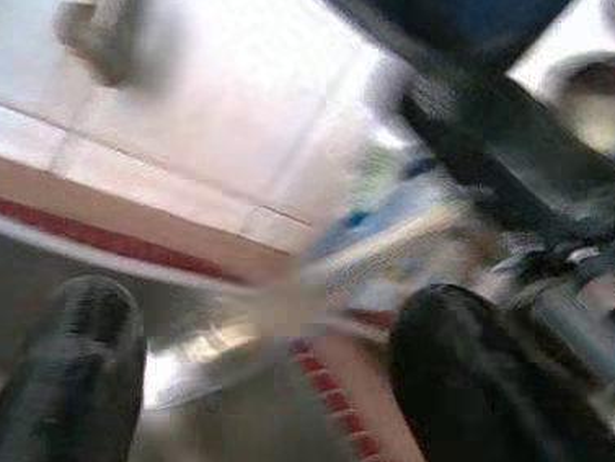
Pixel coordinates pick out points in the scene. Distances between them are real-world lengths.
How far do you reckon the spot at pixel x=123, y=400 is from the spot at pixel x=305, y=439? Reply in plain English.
The straight-line distance between the spot at pixel x=123, y=400 and the spot at pixel x=305, y=439 is 402 millimetres.
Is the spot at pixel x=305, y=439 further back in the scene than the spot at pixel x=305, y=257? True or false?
False
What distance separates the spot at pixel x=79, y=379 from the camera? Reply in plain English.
The distance between the lens and the spot at pixel x=79, y=379 is 68 millimetres.
